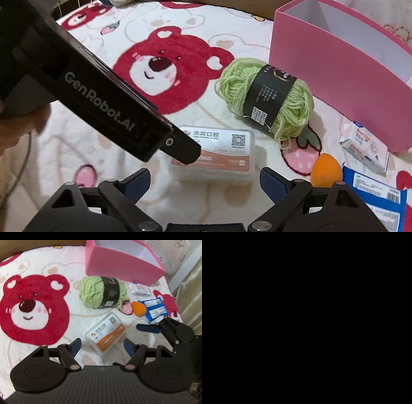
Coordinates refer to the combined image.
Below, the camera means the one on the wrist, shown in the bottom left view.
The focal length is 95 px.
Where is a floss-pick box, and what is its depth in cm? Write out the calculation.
Location: (105, 332)
Opposite edges: (96, 323), (115, 343)
Size in pixels = sqrt((115 - 96)^2 + (343 - 323)^2) = 28 px
Physical size: about 6.0 cm
Depth = focal length * physical size / size in pixels = 95 * 6.0 / 28 = 20.4 cm
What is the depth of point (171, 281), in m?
0.757
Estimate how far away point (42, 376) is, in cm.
4.4
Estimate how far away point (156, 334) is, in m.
0.279
